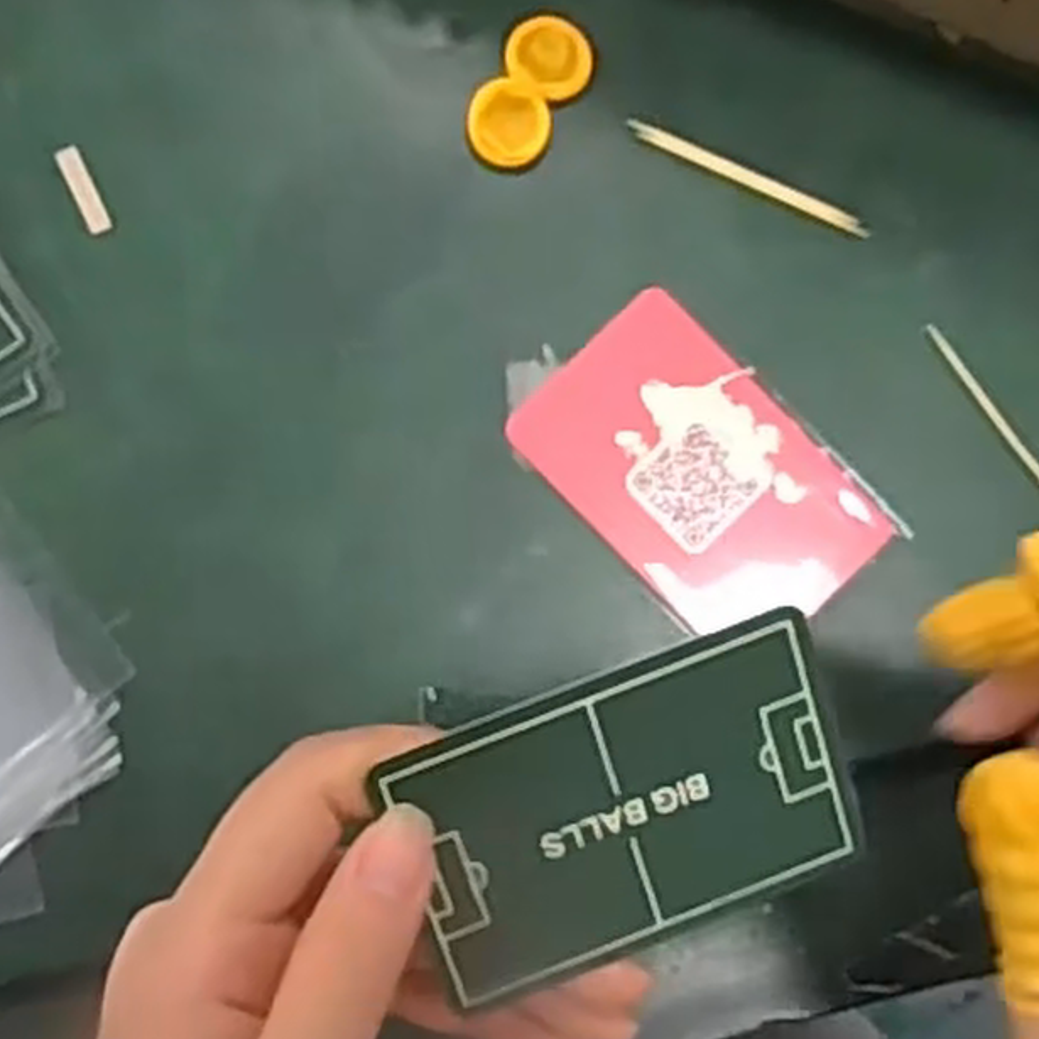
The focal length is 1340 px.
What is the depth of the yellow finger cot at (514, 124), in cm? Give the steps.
Edge pixels: (507, 75), (507, 174)
True span: about 2.4 cm
Span in pixels = 174 - 75 = 99 px
Depth = focal length * true span / span in pixels = 1340 * 2.4 / 99 = 32.5 cm
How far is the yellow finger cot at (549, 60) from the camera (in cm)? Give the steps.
Edge pixels: (511, 29), (590, 84)
True span: about 2.4 cm
Span in pixels = sqrt((590 - 511)^2 + (84 - 29)^2) = 96 px
Depth = focal length * true span / span in pixels = 1340 * 2.4 / 96 = 33.5 cm
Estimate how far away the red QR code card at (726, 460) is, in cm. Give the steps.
Edge pixels: (568, 358), (821, 613)
True span: about 8.8 cm
Span in pixels = sqrt((821 - 568)^2 + (613 - 358)^2) = 359 px
Depth = focal length * true span / span in pixels = 1340 * 8.8 / 359 = 32.8 cm
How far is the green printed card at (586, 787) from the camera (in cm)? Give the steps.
Edge pixels: (432, 886), (838, 729)
True span: about 8.0 cm
Span in pixels = sqrt((838 - 432)^2 + (886 - 729)^2) = 435 px
Depth = focal length * true span / span in pixels = 1340 * 8.0 / 435 = 24.6 cm
